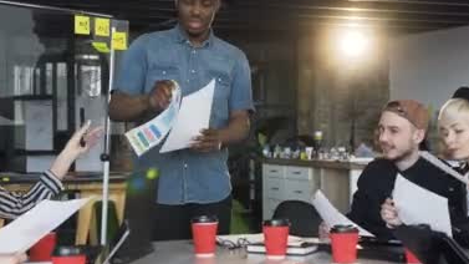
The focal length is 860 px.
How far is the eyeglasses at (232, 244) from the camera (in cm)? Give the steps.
Edges: (216, 243), (249, 242)
Actual size ~ 11.0 cm
Apparent size = sqrt((249 - 216)**2 + (243 - 242)**2) = 33 px
Distance from the camera = focal length * actual size / apparent size = 860 * 11.0 / 33 = 286.7 cm
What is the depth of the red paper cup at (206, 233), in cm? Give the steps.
Edges: (204, 215), (204, 256)
Actual size ~ 13.1 cm
Apparent size = 256 - 215 = 41 px
Distance from the camera = focal length * actual size / apparent size = 860 * 13.1 / 41 = 274.8 cm
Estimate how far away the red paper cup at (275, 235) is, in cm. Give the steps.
Edges: (275, 218), (275, 257)
Actual size ~ 11.9 cm
Apparent size = 257 - 218 = 39 px
Distance from the camera = focal length * actual size / apparent size = 860 * 11.9 / 39 = 262.4 cm
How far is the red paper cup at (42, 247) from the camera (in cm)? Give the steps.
Edges: (49, 233), (49, 261)
Actual size ~ 8.1 cm
Apparent size = 261 - 233 = 28 px
Distance from the camera = focal length * actual size / apparent size = 860 * 8.1 / 28 = 248.8 cm
